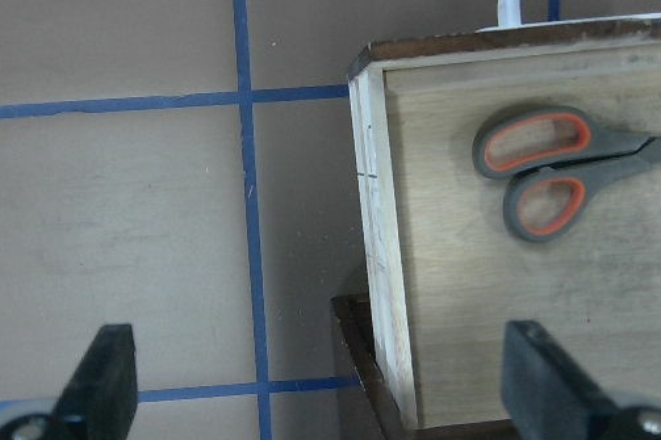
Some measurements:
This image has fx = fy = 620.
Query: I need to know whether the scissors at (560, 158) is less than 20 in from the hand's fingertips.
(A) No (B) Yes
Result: B
